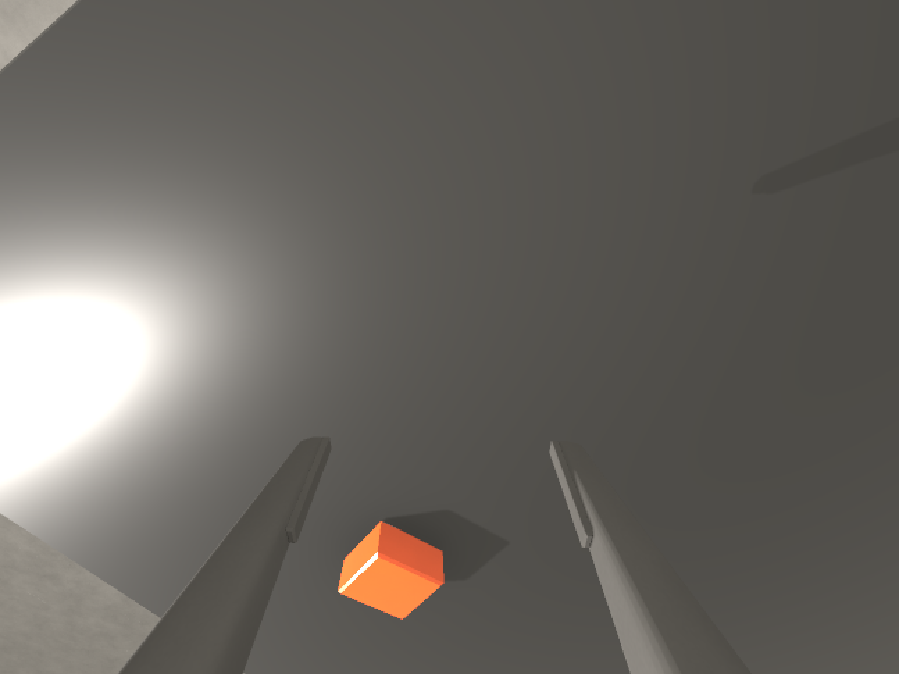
The block is located 15.1 cm from the end effector's fingertips.
The lateral shift required before the jaws line up with the spot at x=388, y=393 is 2.8 cm to the left.
The arm brings its fingertips to the spot at x=885, y=142 by translating the gripper 18.4 cm to the right, 8.1 cm up and 8.8 cm forward.
